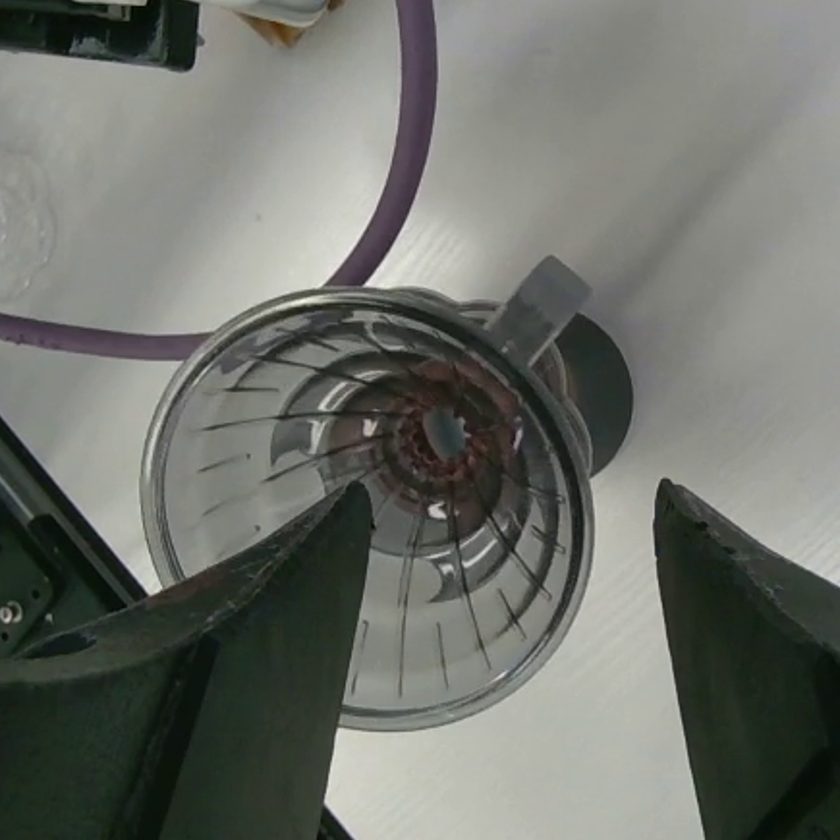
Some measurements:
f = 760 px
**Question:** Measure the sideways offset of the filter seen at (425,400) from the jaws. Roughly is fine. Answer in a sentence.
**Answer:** I need to move sideways to line up with the filter seen at (425,400), and the move is 3 cm to the left.

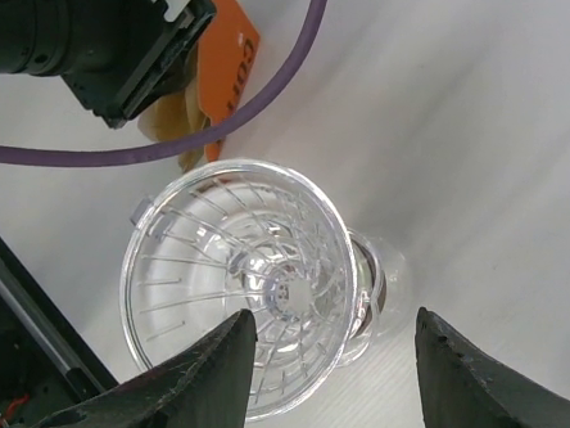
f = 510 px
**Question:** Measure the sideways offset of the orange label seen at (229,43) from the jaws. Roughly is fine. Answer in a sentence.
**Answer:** I need to move sideways to line up with the orange label seen at (229,43), and the move is 8 cm to the left.

